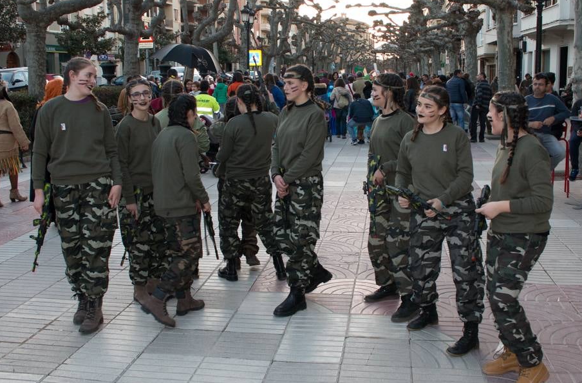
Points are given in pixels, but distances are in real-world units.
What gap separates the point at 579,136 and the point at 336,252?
5.62 metres

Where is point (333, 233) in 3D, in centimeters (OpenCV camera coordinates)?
(50, 48, 809)

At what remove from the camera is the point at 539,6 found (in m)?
18.6

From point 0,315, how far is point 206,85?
9.20 m

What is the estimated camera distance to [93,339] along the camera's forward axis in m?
4.92

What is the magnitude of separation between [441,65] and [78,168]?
231 ft

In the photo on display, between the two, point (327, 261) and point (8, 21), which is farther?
point (8, 21)

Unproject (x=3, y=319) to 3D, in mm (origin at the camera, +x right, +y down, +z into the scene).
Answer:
(-2203, 982, 5345)

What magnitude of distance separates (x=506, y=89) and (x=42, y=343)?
16.1 meters

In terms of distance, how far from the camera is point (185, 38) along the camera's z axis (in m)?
25.0

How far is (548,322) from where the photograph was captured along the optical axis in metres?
5.09

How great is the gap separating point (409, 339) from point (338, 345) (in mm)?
505

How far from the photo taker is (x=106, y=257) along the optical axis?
5119 millimetres

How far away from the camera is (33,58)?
53.3 ft

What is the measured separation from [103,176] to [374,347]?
226cm

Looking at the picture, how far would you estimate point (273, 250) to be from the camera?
6.29 meters

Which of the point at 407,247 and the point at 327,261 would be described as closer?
the point at 407,247

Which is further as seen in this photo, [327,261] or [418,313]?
[327,261]

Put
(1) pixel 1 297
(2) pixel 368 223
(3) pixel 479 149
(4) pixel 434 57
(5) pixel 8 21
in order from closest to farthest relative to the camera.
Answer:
(1) pixel 1 297 < (2) pixel 368 223 < (3) pixel 479 149 < (5) pixel 8 21 < (4) pixel 434 57

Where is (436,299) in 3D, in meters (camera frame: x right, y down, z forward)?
(1.03, 0.76, 4.94)

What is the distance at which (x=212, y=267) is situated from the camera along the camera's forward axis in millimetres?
6729

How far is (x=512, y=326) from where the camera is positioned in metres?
3.93

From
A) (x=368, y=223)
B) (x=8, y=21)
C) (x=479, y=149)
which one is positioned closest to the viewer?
(x=368, y=223)
